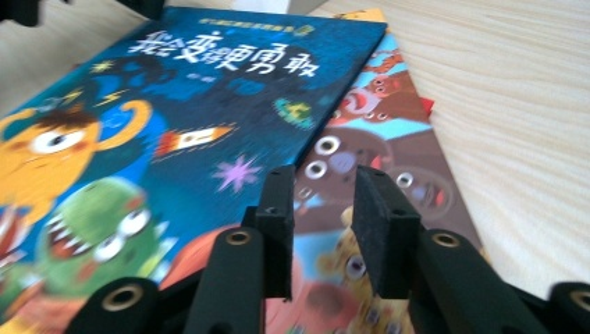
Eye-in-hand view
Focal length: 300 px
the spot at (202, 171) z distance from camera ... 14.7 centimetres
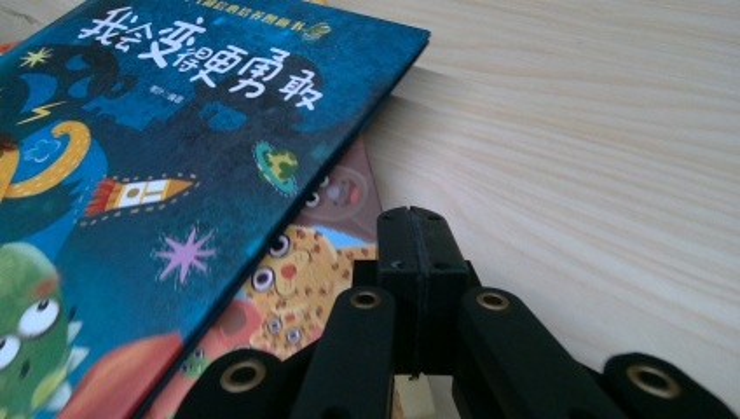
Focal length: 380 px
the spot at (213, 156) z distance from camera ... 15.7 centimetres
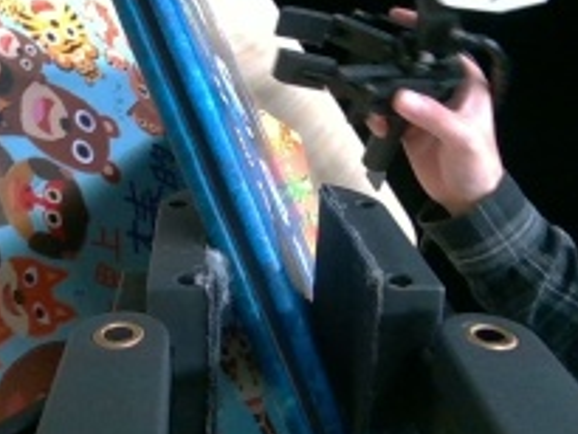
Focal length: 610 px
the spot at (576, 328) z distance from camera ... 50.4 centimetres
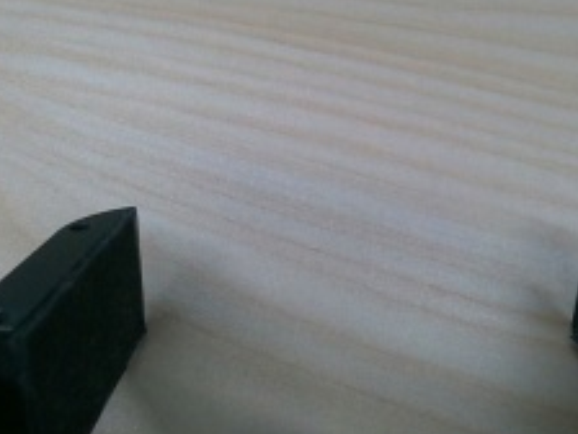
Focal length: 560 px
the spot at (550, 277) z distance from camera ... 10.5 centimetres
